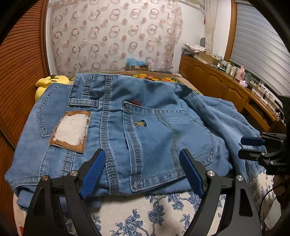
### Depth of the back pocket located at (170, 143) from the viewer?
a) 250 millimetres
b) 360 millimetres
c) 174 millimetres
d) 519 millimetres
c)

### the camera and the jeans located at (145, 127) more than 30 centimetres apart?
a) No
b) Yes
a)

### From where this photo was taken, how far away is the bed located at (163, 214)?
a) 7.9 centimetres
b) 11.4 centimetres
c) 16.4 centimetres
b)

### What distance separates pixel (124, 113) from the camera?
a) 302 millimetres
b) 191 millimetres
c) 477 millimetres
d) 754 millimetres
b)

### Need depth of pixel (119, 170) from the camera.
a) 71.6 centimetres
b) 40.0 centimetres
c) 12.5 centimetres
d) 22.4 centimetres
c)

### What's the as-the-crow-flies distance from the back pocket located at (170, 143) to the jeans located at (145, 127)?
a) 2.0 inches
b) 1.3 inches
a)

